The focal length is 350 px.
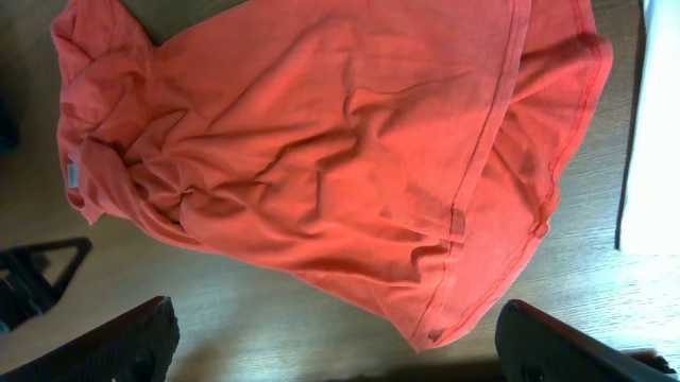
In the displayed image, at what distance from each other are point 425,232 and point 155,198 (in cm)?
33.6

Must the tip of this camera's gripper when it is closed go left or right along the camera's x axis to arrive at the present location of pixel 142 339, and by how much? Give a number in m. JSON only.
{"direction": "left", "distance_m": 0.044}

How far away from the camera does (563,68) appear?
29.6cm

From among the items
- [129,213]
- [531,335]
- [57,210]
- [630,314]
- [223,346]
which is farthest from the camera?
[57,210]

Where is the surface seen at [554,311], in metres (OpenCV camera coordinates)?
(0.221, 0.124, 0.348)

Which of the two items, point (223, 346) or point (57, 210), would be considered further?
point (57, 210)

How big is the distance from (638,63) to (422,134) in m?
0.188

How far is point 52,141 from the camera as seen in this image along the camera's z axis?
21.17 inches

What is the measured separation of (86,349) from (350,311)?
0.383 m

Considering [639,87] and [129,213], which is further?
[129,213]

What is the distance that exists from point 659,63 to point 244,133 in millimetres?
399

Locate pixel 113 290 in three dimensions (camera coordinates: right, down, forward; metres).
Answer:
(-0.360, 0.161, 0.550)

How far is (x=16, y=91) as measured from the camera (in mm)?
544

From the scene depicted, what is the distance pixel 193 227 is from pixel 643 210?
0.464 metres

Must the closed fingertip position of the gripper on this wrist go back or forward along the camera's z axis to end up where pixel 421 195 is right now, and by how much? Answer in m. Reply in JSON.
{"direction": "forward", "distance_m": 0.260}

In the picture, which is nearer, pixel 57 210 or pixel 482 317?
pixel 482 317

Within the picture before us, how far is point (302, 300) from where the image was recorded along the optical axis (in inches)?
17.35

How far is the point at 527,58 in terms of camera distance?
12.28 inches

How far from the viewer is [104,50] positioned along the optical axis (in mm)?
465

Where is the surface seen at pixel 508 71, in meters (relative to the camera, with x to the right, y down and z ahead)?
(0.156, -0.108, 0.313)

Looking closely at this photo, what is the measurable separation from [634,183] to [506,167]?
107 mm

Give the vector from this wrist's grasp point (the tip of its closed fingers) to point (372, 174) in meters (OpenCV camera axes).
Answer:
(0.037, -0.051, 0.270)

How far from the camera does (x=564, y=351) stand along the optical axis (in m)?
0.069

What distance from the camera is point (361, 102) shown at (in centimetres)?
36.6

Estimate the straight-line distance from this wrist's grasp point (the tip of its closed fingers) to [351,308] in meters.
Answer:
0.344

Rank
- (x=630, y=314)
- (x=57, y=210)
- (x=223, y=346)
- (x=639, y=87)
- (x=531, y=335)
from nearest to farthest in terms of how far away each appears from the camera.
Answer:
(x=531, y=335) < (x=639, y=87) < (x=630, y=314) < (x=223, y=346) < (x=57, y=210)

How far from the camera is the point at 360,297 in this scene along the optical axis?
0.397 meters
